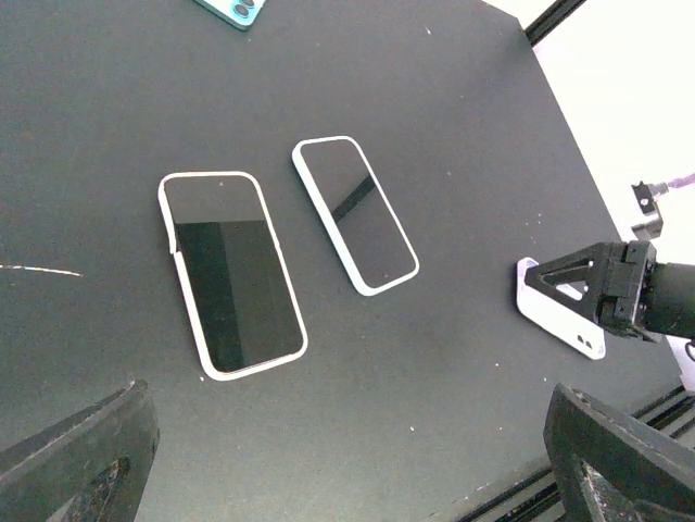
1. need to line the fingers up with the phone case at <220, 375>, which way, left or right?
left
